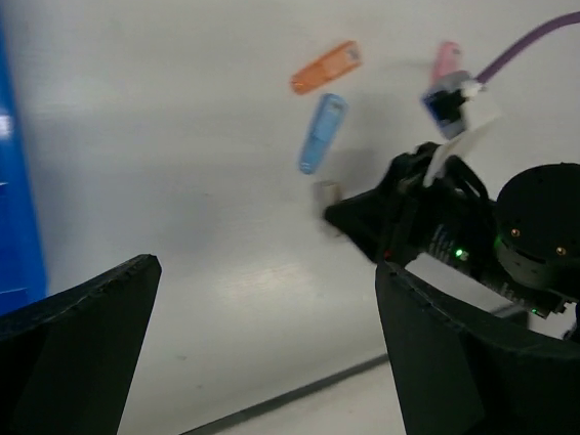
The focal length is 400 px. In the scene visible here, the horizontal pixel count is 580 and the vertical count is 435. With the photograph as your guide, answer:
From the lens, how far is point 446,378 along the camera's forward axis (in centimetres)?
8.6

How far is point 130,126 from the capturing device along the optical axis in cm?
33.0

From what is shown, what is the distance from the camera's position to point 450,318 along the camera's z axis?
0.089 metres

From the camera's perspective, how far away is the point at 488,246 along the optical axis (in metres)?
0.284

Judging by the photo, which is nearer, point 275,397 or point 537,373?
point 537,373

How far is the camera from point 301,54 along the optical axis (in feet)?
1.300

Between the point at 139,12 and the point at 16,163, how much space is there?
6.57 inches

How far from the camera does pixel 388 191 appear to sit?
0.326 meters

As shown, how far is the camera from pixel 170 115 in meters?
0.344

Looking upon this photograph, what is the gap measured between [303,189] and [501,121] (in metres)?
0.333

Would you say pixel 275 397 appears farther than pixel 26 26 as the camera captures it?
Yes

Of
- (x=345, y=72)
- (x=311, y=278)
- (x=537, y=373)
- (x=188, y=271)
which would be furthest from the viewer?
(x=311, y=278)

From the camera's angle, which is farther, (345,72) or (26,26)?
(345,72)

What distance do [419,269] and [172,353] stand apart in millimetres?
327

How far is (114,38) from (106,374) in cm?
29.0

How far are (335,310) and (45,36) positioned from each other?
38.4 cm

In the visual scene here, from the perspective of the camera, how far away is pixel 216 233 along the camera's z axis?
0.383 metres

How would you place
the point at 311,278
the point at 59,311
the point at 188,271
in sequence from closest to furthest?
the point at 59,311 → the point at 188,271 → the point at 311,278

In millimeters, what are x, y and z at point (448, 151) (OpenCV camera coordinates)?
(115, -48, 294)

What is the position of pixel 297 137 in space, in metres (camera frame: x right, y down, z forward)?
(0.008, -0.081, 0.409)

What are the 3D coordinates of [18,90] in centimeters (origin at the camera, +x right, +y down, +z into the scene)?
(-19.8, -9.3, 28.8)

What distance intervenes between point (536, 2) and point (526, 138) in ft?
0.607

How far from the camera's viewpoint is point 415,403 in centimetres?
10.4
